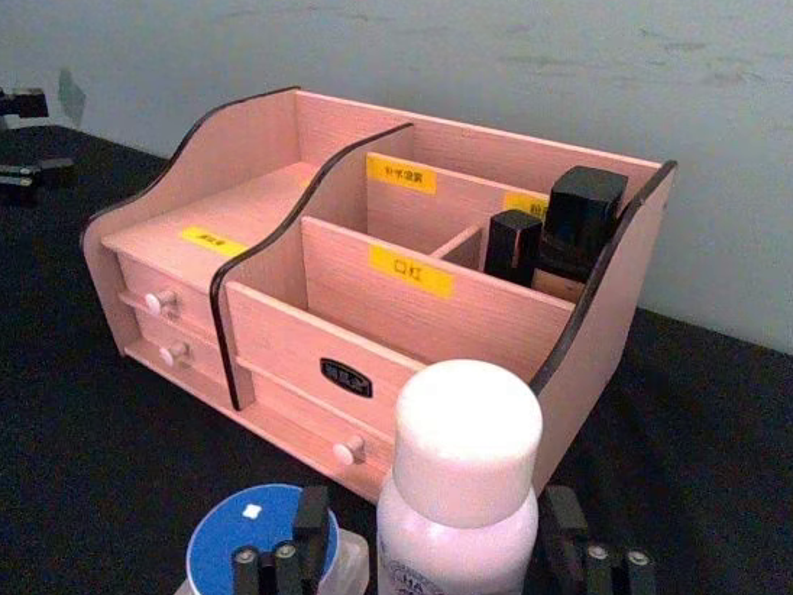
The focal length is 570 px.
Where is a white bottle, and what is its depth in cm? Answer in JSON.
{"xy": [458, 503], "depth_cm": 12.9}
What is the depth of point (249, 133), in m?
0.400
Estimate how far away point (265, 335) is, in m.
0.283
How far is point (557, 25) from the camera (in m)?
0.385
